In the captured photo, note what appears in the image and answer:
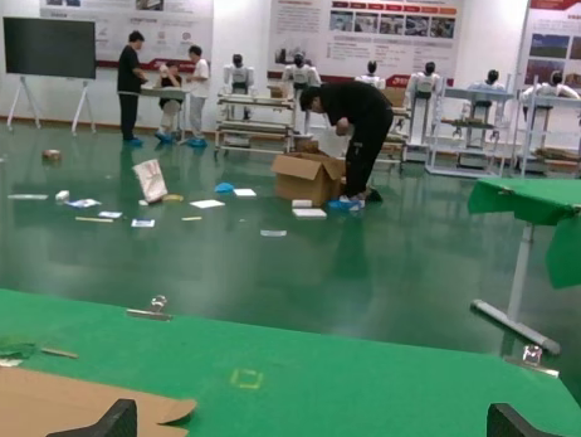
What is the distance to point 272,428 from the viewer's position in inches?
22.82

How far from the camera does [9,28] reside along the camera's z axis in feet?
20.968

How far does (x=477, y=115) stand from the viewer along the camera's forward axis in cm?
615.4

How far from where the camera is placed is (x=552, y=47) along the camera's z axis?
6.036 meters

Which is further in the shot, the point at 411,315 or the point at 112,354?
the point at 411,315

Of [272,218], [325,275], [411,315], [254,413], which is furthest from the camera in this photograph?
[272,218]

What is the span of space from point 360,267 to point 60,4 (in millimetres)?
5799

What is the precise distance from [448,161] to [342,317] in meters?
4.403

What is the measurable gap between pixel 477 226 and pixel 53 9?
6065mm

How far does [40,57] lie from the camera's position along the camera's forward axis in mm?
6492

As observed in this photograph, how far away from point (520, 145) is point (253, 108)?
327.0 centimetres

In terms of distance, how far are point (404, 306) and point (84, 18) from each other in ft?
19.705

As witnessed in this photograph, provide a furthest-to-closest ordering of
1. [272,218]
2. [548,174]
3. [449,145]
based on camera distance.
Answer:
[449,145], [548,174], [272,218]

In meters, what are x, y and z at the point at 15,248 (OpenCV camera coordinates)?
(-1.718, 0.189, 3.043)

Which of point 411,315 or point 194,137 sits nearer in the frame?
point 411,315

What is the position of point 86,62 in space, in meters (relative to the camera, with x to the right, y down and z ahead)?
(-2.749, -2.099, 6.496)

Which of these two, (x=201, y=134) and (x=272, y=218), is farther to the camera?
(x=201, y=134)

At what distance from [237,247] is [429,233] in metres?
1.548

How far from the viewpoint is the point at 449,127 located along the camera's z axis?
20.674 feet

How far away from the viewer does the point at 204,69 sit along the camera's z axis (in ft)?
20.934

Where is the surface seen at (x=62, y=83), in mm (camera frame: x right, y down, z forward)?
(-3196, -1885, 6763)

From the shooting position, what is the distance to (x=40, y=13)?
653.3 cm

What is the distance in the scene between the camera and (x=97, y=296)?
2.591m
